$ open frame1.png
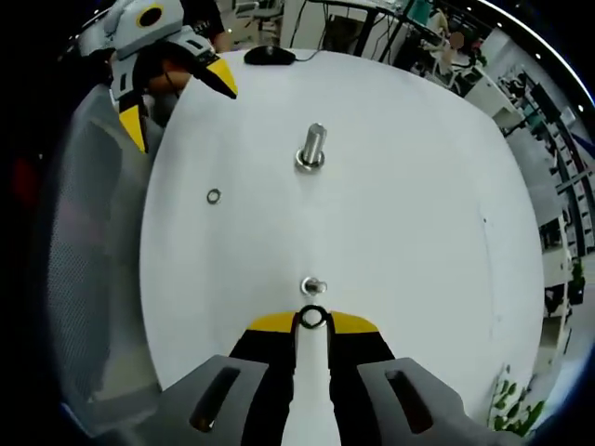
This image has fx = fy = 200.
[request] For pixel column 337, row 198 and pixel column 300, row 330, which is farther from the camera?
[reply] Of the pair pixel column 337, row 198 and pixel column 300, row 330, the one farther out is pixel column 337, row 198.
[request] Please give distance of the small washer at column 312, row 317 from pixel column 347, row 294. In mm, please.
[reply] Going straight from the small washer at column 312, row 317 to pixel column 347, row 294 covers 46 mm.
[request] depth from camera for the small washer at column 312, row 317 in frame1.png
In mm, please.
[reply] The small washer at column 312, row 317 in frame1.png lies at roughly 193 mm from the camera.
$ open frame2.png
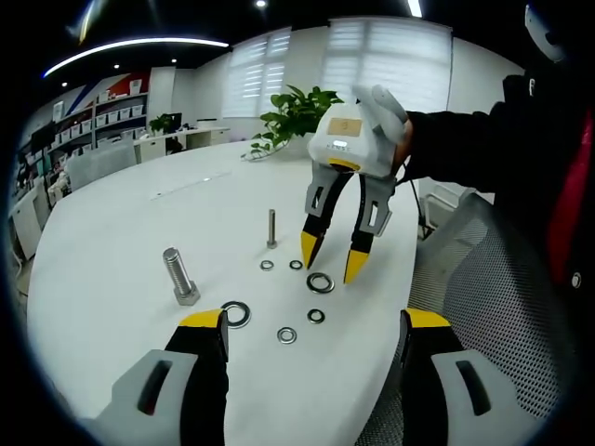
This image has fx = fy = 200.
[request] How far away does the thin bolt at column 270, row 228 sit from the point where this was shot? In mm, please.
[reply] The image puts the thin bolt at column 270, row 228 at a depth of 280 mm.
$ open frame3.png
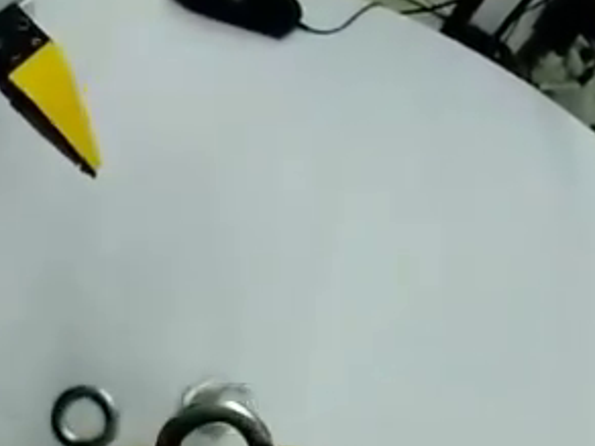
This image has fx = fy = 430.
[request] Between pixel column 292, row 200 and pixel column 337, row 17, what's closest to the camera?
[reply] Of pixel column 292, row 200 and pixel column 337, row 17, the shallower in depth is pixel column 292, row 200.
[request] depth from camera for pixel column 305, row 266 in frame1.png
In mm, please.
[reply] The estimated depth of pixel column 305, row 266 in frame1.png from the camera is 208 mm.
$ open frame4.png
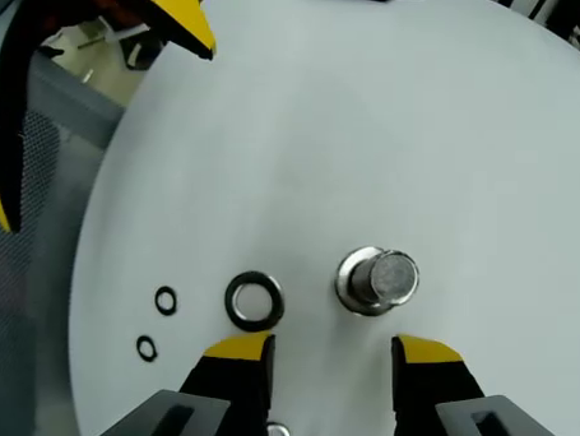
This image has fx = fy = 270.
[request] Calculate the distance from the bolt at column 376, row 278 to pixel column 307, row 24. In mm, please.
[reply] Measured in 3D, the distance from the bolt at column 376, row 278 to pixel column 307, row 24 is 228 mm.
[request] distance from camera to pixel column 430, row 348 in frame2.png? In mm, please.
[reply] The camera sees pixel column 430, row 348 in frame2.png at a depth of 63 mm.
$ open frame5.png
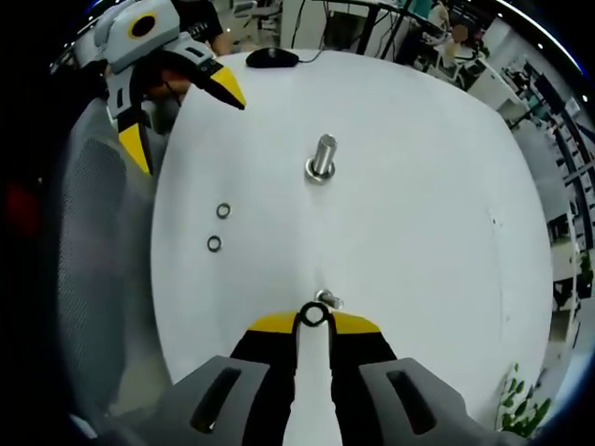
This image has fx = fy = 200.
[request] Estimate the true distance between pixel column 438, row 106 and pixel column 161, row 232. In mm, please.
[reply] The direct distance between pixel column 438, row 106 and pixel column 161, row 232 works out to 606 mm.
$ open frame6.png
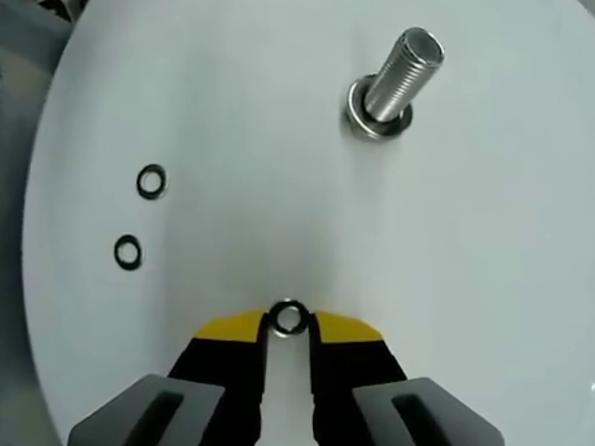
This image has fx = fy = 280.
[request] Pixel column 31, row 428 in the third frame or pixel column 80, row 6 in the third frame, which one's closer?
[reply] Depth-wise, of pixel column 80, row 6 in the third frame and pixel column 31, row 428 in the third frame, the nearer is pixel column 31, row 428 in the third frame.
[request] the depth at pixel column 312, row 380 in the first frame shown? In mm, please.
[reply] Pixel column 312, row 380 in the first frame shown sits 173 mm from the camera.
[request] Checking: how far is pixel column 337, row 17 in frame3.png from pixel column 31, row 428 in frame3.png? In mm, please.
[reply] Going straight from pixel column 337, row 17 in frame3.png to pixel column 31, row 428 in frame3.png covers 389 mm.
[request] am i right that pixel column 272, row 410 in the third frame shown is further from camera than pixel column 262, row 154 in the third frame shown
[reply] no
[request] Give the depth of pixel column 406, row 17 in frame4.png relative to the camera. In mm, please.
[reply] The distance between the lens and pixel column 406, row 17 in frame4.png is 192 mm.
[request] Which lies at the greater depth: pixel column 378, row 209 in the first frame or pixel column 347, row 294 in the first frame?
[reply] Between pixel column 347, row 294 in the first frame and pixel column 378, row 209 in the first frame, the one that lies farther from the camera is pixel column 378, row 209 in the first frame.
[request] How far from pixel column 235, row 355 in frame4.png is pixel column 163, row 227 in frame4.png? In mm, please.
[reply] The distance of pixel column 163, row 227 in frame4.png from pixel column 235, row 355 in frame4.png is about 110 mm.
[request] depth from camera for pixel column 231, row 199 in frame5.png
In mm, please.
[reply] Pixel column 231, row 199 in frame5.png sits 227 mm from the camera.
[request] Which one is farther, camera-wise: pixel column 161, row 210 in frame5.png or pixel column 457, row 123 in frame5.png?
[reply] When pixel column 161, row 210 in frame5.png and pixel column 457, row 123 in frame5.png are compared by camera distance, the farther is pixel column 457, row 123 in frame5.png.
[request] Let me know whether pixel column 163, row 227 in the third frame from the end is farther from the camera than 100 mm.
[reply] yes
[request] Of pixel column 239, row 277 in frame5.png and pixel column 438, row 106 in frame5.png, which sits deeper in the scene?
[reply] Of pixel column 239, row 277 in frame5.png and pixel column 438, row 106 in frame5.png, the one farther from the camera is pixel column 438, row 106 in frame5.png.
